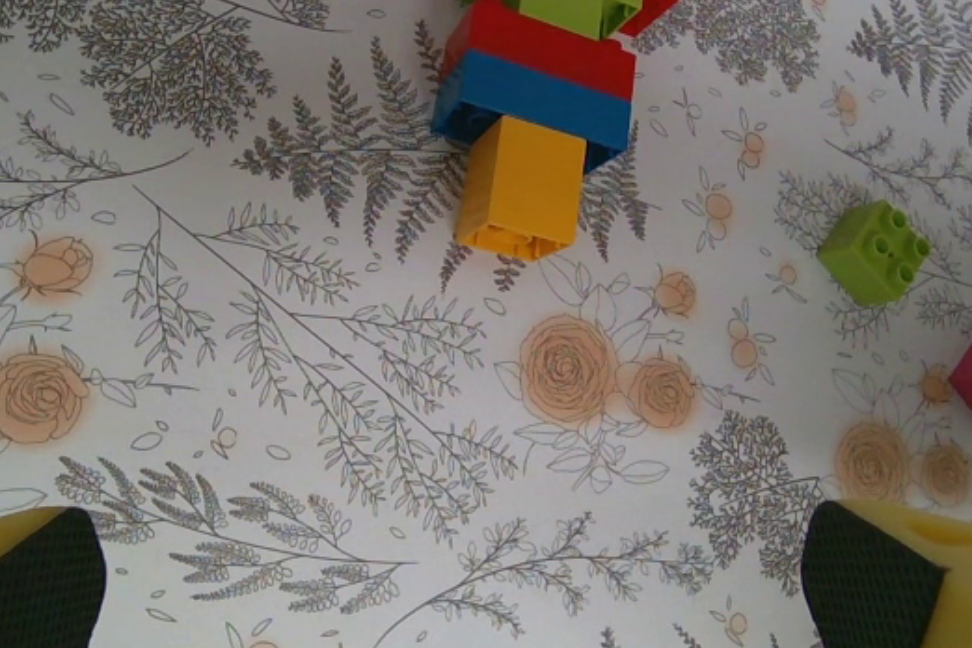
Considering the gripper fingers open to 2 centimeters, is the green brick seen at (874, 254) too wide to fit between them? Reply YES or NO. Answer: YES
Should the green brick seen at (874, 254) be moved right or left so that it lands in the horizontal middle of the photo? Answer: left
